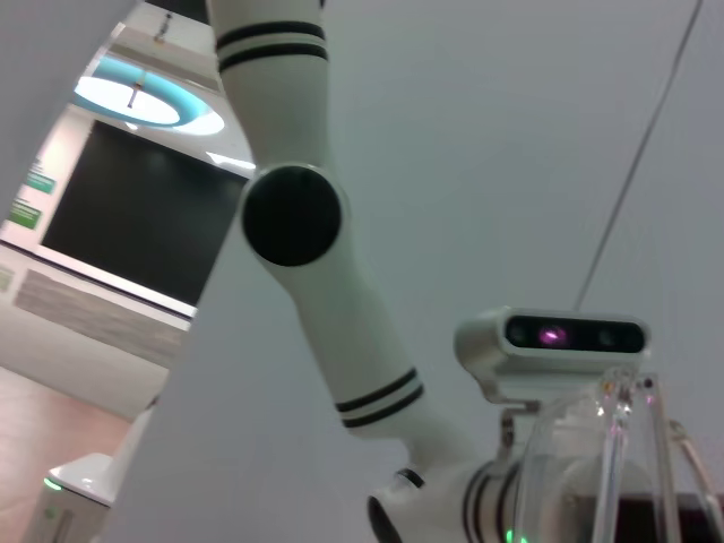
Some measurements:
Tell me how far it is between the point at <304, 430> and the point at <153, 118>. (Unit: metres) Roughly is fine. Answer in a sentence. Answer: The point at <304, 430> and the point at <153, 118> sit about 4.8 m from each other.
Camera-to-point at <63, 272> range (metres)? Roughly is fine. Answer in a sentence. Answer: The range from the camera to the point at <63, 272> is 5.4 m.
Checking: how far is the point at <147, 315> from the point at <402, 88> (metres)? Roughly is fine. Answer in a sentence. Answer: Measured point to point, the point at <147, 315> and the point at <402, 88> are 4.8 m apart.
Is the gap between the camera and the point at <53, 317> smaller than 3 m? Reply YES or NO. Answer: NO.
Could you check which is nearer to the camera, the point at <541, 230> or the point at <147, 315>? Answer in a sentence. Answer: Of the point at <147, 315> and the point at <541, 230>, the one nearer the lens is the point at <541, 230>.
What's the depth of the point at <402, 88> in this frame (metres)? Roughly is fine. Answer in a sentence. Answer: The depth of the point at <402, 88> is 0.8 m.
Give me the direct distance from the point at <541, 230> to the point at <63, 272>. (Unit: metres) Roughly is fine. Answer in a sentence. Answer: The point at <541, 230> and the point at <63, 272> are 5.3 m apart.
